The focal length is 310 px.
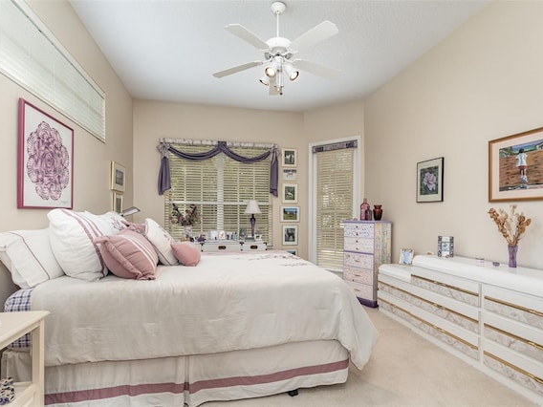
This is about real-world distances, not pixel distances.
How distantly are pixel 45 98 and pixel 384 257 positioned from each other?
3805mm

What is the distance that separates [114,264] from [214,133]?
358cm

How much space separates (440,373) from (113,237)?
2514mm

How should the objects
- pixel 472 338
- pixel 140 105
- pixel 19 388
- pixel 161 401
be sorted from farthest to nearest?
1. pixel 140 105
2. pixel 472 338
3. pixel 161 401
4. pixel 19 388

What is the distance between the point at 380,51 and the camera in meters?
3.36

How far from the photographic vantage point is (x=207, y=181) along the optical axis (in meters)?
5.23

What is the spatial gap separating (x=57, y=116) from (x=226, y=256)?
184cm

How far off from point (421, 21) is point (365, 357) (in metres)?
2.91

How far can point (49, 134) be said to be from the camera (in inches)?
91.6

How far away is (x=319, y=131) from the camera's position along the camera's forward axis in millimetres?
5312

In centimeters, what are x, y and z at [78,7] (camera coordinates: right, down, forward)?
(-162, -165, 270)

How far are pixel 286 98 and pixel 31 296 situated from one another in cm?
403

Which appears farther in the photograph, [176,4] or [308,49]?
[308,49]

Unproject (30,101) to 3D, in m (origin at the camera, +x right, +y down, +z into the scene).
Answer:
(-1.57, -0.67, 2.11)

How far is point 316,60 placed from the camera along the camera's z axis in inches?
141

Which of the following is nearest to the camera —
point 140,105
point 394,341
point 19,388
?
point 19,388

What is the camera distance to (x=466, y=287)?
2.41 m

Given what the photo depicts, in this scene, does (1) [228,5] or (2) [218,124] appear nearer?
(1) [228,5]

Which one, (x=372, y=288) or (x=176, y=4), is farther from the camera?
(x=372, y=288)

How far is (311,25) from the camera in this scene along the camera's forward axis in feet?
9.46

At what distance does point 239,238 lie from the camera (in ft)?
16.8

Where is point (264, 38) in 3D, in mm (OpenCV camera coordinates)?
(-68, -1662, 3154)

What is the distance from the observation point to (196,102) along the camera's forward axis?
5.07m
